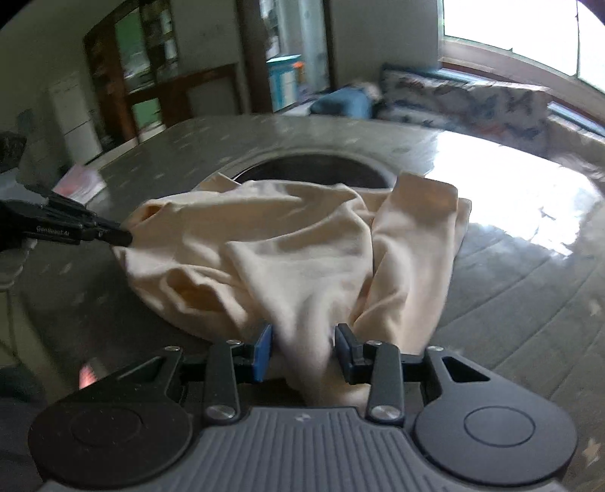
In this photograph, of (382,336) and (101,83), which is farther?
(101,83)

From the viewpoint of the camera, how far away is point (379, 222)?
21.7cm

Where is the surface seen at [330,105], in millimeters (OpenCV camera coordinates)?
(135, -761, 1208)

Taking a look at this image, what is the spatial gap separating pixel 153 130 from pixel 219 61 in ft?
5.980

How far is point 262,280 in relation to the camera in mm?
172

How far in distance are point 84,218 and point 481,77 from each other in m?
2.304

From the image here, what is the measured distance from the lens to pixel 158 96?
1.704 metres

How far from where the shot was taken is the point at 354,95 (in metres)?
1.303

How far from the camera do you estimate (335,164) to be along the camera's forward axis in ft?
1.332

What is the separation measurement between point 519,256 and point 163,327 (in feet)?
1.140

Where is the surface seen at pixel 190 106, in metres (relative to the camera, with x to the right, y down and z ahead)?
(-1.168, -1.625, 2.428)

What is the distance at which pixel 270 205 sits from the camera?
0.805 feet

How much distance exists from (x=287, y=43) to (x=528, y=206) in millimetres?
4357

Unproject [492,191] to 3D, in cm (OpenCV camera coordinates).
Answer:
(27.2, -10.2, 32.7)

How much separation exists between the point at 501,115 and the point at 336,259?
1757 mm

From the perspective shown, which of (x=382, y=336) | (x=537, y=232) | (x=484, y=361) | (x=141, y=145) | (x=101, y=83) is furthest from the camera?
(x=101, y=83)

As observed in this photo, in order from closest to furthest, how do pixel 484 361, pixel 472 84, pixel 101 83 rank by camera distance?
pixel 484 361, pixel 472 84, pixel 101 83

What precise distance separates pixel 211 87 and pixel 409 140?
250.6cm

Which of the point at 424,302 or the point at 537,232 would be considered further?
the point at 537,232

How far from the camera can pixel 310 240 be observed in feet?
0.687

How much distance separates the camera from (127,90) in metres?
3.083

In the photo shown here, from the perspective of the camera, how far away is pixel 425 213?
224 mm

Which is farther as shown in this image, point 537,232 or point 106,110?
point 106,110
